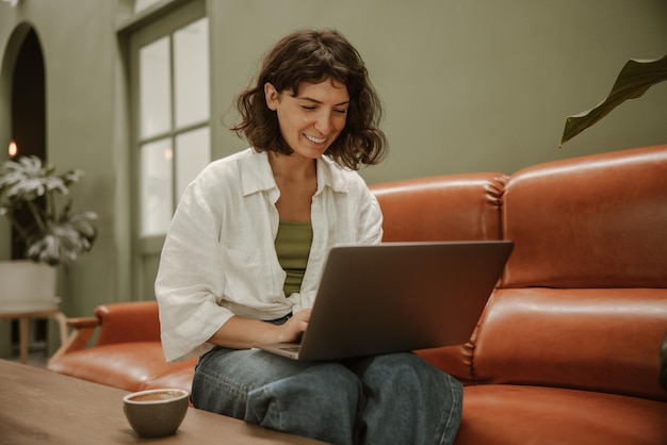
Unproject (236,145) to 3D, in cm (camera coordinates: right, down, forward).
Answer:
(-45, -35, 293)

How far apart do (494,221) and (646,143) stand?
1.52ft

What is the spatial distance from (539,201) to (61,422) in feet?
3.98

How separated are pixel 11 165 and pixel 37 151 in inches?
94.7

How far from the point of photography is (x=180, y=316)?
1.25 metres

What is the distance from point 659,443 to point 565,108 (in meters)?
1.11

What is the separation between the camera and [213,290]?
1298 millimetres

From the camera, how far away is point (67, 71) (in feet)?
13.3

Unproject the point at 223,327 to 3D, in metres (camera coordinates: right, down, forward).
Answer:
(-0.21, 0.20, 1.24)

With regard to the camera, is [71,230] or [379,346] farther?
[71,230]

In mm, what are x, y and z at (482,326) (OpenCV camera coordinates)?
(385, 269, 1661)

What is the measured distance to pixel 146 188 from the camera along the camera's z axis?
369 cm

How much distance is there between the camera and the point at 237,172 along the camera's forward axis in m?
1.41

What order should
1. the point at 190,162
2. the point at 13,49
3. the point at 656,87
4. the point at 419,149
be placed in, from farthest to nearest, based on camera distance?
1. the point at 13,49
2. the point at 190,162
3. the point at 419,149
4. the point at 656,87

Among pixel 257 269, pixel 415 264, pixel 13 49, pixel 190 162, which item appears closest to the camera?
pixel 415 264

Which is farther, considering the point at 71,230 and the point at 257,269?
the point at 71,230

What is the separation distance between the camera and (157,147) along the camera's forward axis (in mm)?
3613

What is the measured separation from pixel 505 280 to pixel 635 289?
34cm

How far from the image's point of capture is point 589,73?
6.03 ft

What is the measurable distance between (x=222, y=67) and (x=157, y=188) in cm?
93

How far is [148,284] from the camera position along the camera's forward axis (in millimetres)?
3613

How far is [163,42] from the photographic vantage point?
3561mm

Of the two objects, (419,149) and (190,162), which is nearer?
(419,149)
